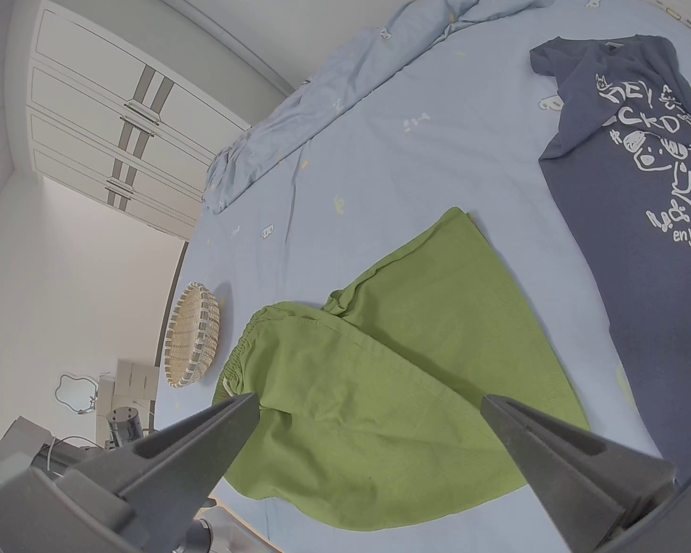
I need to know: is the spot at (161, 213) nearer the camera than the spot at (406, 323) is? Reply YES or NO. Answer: NO
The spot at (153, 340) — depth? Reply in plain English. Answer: The camera is separated from the spot at (153, 340) by 2619mm.
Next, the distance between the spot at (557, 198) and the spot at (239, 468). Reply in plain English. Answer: The spot at (557, 198) and the spot at (239, 468) are 532mm apart.
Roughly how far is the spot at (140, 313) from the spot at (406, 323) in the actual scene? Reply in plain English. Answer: The spot at (140, 313) and the spot at (406, 323) are 3492mm apart.
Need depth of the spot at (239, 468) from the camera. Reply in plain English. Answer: From the look of it, the spot at (239, 468) is 288mm from the camera.
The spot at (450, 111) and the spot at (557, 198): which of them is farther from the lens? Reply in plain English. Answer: Comparing how far the spot at (450, 111) and the spot at (557, 198) are from the camera, the farther is the spot at (450, 111).
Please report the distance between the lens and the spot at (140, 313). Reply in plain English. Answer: From the look of it, the spot at (140, 313) is 2528mm from the camera.
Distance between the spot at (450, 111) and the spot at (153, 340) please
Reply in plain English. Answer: A string stretched from the spot at (450, 111) to the spot at (153, 340) would measure 3641mm.
